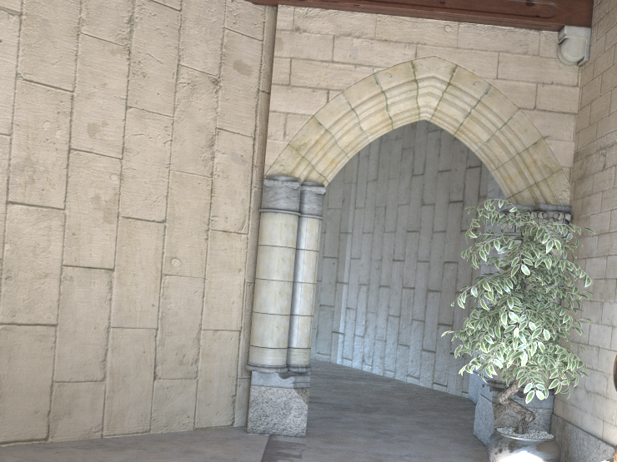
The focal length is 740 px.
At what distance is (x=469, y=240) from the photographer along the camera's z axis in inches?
307

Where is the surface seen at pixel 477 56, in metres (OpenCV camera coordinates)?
(1.17, -1.20, 5.18)

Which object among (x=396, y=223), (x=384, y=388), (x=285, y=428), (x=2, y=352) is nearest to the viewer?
(x=2, y=352)

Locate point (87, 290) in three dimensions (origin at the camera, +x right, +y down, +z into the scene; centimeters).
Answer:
(-131, 35, 443)

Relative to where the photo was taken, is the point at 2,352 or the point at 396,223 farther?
the point at 396,223

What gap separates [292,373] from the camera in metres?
5.11

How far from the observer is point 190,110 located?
4.91m

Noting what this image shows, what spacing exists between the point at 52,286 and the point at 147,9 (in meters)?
1.80

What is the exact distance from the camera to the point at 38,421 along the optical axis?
4225mm

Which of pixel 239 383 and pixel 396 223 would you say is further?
pixel 396 223

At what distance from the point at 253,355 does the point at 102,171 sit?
5.14 ft

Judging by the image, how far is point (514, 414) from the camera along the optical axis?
494cm

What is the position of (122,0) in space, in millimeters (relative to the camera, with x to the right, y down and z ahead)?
(-1110, -1372, 4599)

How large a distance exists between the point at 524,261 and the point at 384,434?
6.83ft

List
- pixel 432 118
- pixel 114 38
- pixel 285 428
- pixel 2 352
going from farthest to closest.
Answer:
1. pixel 432 118
2. pixel 285 428
3. pixel 114 38
4. pixel 2 352

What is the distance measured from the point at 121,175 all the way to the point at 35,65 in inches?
30.1

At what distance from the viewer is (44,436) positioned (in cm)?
424

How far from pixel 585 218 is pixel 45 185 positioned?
332 centimetres

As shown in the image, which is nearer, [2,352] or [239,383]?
[2,352]

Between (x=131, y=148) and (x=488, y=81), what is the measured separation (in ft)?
8.02

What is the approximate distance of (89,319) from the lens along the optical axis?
4.43 meters

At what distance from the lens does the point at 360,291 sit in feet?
31.5

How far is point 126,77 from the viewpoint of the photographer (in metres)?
4.61
